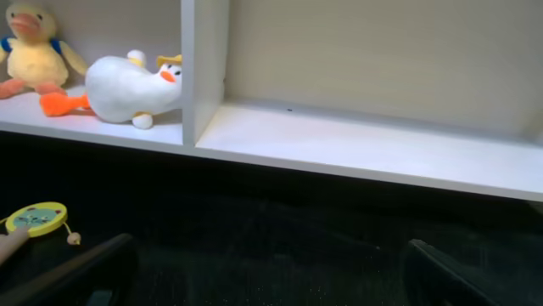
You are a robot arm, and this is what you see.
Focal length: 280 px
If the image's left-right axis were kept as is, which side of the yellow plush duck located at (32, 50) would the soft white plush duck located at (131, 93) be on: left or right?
Right.
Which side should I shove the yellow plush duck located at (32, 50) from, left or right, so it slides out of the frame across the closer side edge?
Right.
